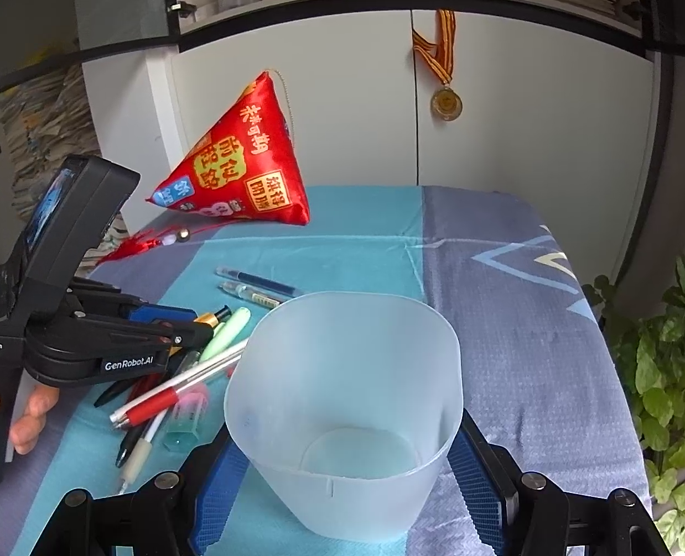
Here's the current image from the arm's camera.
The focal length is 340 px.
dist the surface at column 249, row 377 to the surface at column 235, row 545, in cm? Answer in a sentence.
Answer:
The surface at column 235, row 545 lies at a distance from the surface at column 249, row 377 of about 10.0 centimetres.
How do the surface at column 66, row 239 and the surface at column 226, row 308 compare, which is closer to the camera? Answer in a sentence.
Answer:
Of the surface at column 66, row 239 and the surface at column 226, row 308, the lower depth value goes to the surface at column 66, row 239.
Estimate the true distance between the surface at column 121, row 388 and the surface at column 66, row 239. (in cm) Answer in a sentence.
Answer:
The direct distance between the surface at column 121, row 388 and the surface at column 66, row 239 works out to 15.1 centimetres.
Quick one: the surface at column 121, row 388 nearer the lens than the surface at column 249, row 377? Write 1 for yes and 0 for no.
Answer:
0
